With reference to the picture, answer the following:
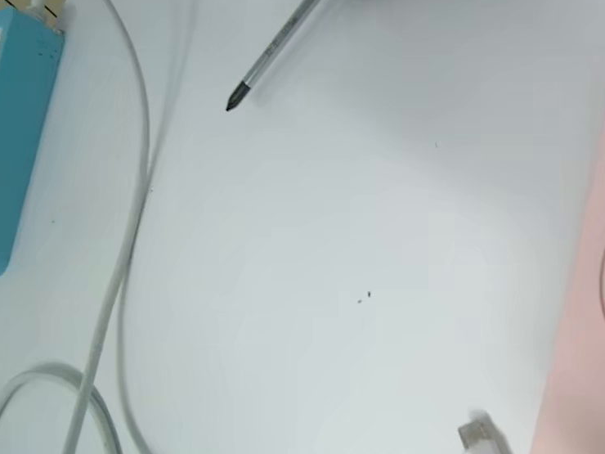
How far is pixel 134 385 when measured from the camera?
0.28 meters

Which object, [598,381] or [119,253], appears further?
[119,253]

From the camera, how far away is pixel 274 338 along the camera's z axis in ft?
0.75

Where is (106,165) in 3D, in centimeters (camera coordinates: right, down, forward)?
(-10.5, -2.9, 35.8)

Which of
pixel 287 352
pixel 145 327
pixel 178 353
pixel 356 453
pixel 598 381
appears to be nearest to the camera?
pixel 598 381

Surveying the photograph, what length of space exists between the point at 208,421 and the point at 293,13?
0.579ft

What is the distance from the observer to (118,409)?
28.7cm

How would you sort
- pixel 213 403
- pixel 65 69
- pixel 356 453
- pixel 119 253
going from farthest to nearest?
1. pixel 65 69
2. pixel 119 253
3. pixel 213 403
4. pixel 356 453

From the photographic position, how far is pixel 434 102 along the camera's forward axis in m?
0.21

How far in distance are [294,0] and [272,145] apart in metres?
0.07

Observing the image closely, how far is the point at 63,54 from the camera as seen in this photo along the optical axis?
17.34 inches

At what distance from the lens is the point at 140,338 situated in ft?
0.95

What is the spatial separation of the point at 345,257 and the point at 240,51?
0.13m

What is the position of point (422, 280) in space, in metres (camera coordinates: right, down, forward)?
(0.042, 0.017, 0.188)

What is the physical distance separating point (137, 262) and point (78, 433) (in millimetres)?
85

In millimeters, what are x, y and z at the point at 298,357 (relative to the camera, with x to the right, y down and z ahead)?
(-1, 48, 217)

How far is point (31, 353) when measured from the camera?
35.9cm

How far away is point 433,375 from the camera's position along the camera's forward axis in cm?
17.4

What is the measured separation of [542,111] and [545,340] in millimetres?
71

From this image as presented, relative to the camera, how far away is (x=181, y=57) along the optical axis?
1.100ft

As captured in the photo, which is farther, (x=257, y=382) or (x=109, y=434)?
(x=109, y=434)

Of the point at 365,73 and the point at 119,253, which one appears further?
the point at 119,253

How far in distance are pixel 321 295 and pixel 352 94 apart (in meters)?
0.08
